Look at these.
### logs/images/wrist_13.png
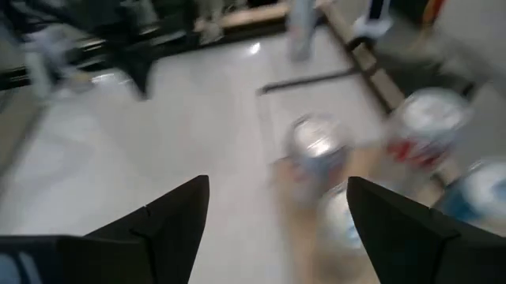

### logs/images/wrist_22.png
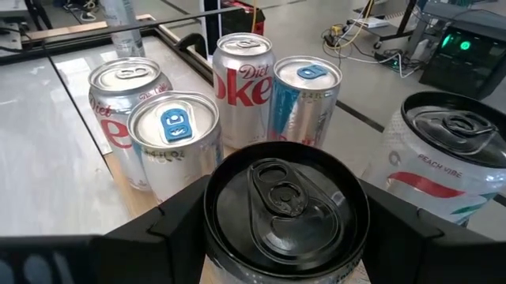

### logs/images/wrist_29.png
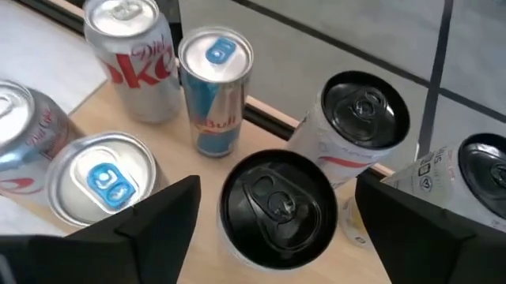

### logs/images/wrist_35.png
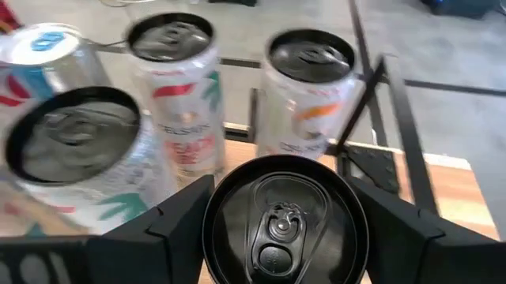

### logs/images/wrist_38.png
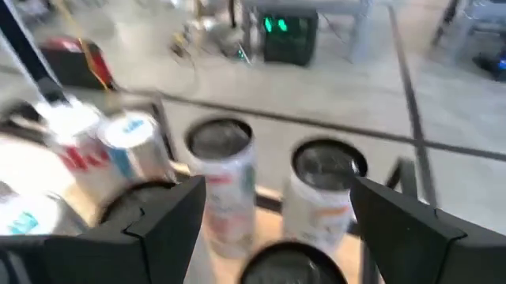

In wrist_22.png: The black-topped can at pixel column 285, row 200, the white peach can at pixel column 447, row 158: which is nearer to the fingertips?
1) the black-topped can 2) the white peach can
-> 1
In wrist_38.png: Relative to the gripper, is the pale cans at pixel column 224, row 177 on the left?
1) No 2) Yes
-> 2
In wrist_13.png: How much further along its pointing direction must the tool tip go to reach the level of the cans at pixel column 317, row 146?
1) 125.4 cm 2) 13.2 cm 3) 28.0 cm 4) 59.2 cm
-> 2
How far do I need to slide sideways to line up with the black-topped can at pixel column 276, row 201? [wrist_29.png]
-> left: 0.1 cm
